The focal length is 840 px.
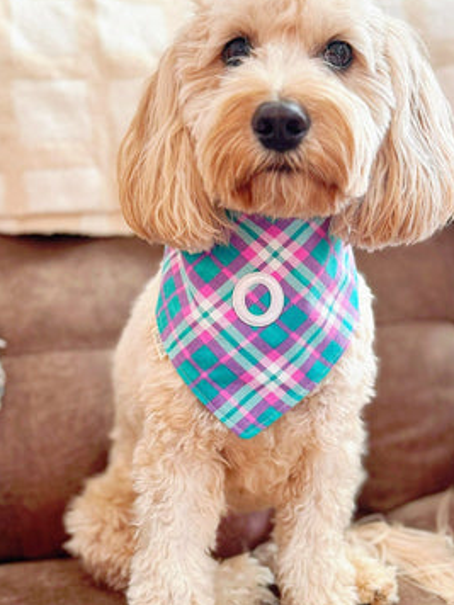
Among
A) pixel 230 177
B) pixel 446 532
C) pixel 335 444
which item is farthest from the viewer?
pixel 446 532

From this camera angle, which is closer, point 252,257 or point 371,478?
point 252,257

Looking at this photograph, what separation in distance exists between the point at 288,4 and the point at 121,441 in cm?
78

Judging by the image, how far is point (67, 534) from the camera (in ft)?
5.32

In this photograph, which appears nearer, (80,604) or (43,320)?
(80,604)

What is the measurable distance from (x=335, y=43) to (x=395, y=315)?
0.76 metres

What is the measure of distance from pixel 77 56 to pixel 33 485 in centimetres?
85

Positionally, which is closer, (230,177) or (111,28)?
(230,177)

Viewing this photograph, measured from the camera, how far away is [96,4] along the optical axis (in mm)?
1711

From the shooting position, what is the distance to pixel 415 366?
5.71 ft

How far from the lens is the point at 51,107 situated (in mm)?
1681

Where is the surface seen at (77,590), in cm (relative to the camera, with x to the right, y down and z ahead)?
(-25, 49, 143)

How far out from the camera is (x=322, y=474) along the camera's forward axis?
1.27m

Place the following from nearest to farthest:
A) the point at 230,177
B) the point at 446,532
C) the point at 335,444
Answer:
the point at 230,177
the point at 335,444
the point at 446,532

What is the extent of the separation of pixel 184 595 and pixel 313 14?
32.5 inches

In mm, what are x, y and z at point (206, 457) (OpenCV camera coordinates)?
(-29, 227, 1223)

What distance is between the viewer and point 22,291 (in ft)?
5.52

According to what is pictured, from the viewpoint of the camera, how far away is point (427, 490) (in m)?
1.73

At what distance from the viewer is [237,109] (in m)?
1.05

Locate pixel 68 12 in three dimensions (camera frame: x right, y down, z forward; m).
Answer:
(-0.32, -0.58, 1.71)

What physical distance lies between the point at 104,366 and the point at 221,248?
0.58 meters

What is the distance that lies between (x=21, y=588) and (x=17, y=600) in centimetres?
5

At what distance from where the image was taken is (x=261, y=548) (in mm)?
1553
